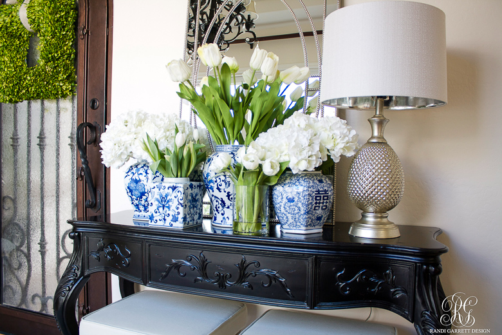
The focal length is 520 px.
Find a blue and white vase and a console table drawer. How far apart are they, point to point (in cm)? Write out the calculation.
Blue and white vase: at (221, 188), depth ≈ 176.1 cm
Console table drawer: at (233, 274), depth ≈ 166.2 cm
Offset across the image ≈ 27.7 cm
Depth offset = 176.1 - 166.2 = 9.9 cm
Total distance = √(offset across the image² + depth offset²) = √(27.7² + 9.9²) = 29.4 cm
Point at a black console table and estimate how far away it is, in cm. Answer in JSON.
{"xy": [263, 265], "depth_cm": 162.7}
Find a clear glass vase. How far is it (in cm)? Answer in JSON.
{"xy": [251, 210], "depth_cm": 167.7}
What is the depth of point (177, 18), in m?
2.31
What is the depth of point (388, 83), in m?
1.52
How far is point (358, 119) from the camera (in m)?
1.99
